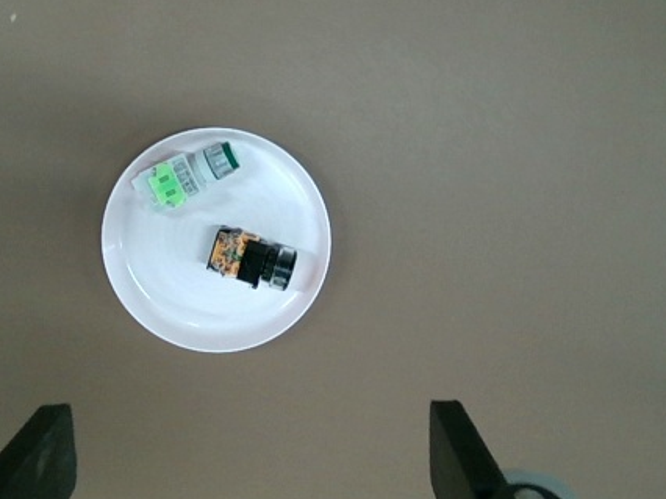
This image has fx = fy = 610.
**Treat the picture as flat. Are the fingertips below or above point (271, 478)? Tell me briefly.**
The fingertips appear above point (271, 478) in the picture.

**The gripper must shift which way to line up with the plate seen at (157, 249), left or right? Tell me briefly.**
To line up with the plate seen at (157, 249), the gripper must shift left.

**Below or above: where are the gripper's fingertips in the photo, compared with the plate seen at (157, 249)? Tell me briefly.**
The gripper's fingertips appear below the plate seen at (157, 249) in the photo.

